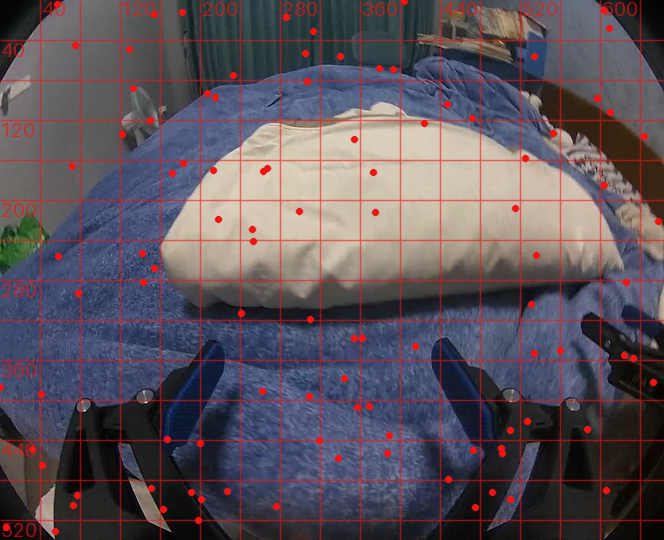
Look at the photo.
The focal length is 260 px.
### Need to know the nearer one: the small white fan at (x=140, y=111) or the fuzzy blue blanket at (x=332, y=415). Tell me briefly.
the fuzzy blue blanket

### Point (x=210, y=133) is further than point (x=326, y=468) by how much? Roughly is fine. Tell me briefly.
Approximately 0.41 m.

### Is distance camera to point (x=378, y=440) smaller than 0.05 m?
no

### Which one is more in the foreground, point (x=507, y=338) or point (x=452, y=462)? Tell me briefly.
Looks like point (x=452, y=462).

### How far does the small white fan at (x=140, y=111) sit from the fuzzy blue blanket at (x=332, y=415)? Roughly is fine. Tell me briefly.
approx 2.00 m

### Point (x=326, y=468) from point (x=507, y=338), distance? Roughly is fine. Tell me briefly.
0.17 m or so.

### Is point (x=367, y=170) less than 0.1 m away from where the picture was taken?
no

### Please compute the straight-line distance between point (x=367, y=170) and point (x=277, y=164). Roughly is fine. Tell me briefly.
Roughly 0.09 m.

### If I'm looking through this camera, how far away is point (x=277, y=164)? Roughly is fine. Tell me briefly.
0.22 m, roughly.

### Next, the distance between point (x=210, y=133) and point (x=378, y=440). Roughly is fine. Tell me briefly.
Around 0.64 m.

